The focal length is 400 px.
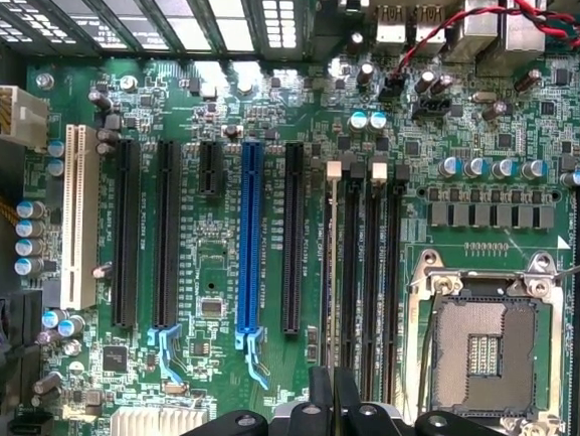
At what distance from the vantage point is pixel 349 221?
7.62 inches

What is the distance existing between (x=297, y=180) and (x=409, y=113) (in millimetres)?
66

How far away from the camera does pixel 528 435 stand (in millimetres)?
183

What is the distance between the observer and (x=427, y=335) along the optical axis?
0.621 feet

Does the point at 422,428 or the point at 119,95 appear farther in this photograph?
the point at 119,95

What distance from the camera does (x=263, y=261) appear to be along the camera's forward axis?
0.20 metres

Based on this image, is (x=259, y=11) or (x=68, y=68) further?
(x=68, y=68)

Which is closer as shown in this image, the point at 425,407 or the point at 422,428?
the point at 422,428

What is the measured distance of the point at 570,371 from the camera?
0.19 m

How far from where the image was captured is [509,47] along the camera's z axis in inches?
6.53

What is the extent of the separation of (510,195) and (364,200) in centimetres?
7.2

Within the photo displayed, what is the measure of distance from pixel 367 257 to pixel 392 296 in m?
0.02

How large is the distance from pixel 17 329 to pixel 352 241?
0.16 m

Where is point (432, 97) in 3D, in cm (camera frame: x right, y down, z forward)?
(7.0, -5.9, 19.4)

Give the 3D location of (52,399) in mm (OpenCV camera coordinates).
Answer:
(-118, 90, 194)

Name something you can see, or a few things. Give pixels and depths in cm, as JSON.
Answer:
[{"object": "CPU socket", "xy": [487, 352], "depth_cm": 18.9}]

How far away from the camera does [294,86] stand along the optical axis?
19.9 centimetres

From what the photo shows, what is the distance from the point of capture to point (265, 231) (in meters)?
0.20
